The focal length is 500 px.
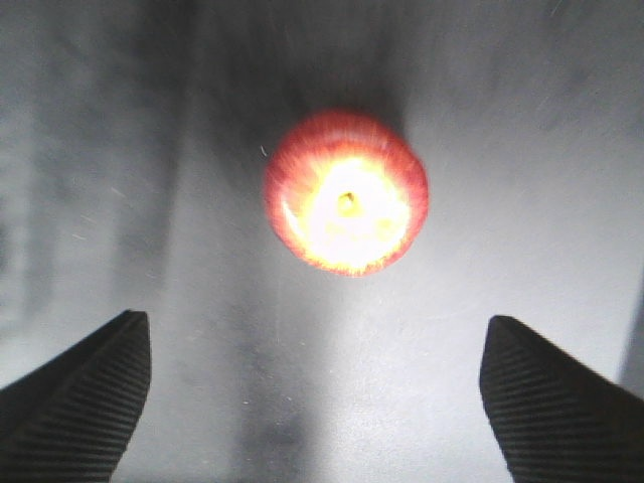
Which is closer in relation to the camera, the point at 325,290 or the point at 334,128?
the point at 334,128

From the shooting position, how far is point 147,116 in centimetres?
27.3

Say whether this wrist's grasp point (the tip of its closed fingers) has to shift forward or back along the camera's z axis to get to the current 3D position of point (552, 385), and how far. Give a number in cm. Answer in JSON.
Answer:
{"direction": "back", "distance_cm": 2.9}

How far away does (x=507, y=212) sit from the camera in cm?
28.3

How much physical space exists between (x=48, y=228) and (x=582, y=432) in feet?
0.936

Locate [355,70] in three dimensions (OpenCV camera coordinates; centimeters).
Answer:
(1.6, -8.3, 26.9)

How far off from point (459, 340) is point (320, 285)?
89mm

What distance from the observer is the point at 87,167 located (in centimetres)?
27.8

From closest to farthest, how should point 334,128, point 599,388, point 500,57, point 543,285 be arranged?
point 599,388 → point 334,128 → point 500,57 → point 543,285

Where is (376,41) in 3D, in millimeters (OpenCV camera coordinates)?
(27, -98, 266)

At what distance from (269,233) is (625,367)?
0.739 feet

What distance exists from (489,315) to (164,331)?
0.192 metres

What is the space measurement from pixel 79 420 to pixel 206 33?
0.226 meters

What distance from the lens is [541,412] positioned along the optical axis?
3.75 inches

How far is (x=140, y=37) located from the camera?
0.873 ft

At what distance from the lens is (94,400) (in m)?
0.091

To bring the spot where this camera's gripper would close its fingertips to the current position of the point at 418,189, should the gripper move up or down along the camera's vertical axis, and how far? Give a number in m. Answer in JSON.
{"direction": "up", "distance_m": 0.045}

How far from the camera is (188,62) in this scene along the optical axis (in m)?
0.268

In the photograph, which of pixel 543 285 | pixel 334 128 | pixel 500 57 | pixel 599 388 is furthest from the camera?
pixel 543 285

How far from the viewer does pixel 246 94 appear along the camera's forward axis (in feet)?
0.890

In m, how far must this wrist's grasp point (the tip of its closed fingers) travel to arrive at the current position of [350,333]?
0.180

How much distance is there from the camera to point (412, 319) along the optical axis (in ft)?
0.968

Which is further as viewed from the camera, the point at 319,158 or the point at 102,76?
the point at 102,76

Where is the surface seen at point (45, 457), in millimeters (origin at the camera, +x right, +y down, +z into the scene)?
(-42, 35, 75)

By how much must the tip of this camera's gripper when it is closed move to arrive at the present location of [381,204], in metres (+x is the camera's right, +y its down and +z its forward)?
(0.023, -0.039, 0.090)

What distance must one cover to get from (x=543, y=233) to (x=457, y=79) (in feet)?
0.327

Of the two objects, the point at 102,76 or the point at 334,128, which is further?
the point at 102,76
